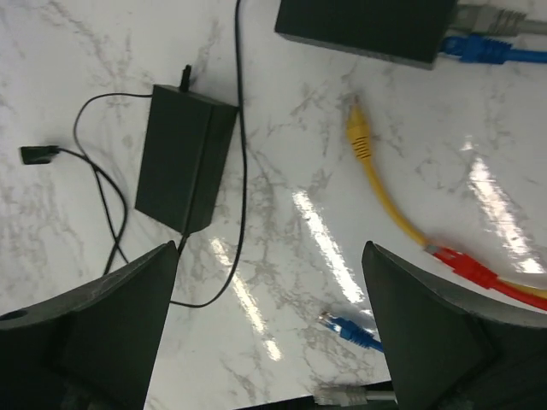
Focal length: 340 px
Operator: how much further back is point (238, 371) compared to point (367, 195)
Tell me briefly.
Robot: The difference in camera distance, point (238, 371) minus point (367, 195), is 8.4 centimetres.
Operator: What depth does the camera see point (442, 125) at? Tell me briefly.
Robot: From the viewpoint of this photo, point (442, 125) is 20.6 centimetres away.
Operator: As seen in the photo, which lies farther from the camera: point (82, 125) or point (400, 204)? Tell me briefly.
Robot: When point (82, 125) and point (400, 204) are compared by camera distance, the farther is point (82, 125).
Operator: dist point (367, 195) to point (82, 125)? Tell me briefly.
Robot: The distance separating point (367, 195) and point (82, 125) is roughly 29.2 centimetres.
Operator: Is point (253, 388) farther from the camera than point (414, 172), or is it the other way around? Tell me briefly.
Robot: Comparing point (414, 172) and point (253, 388), the more distant object is point (253, 388).
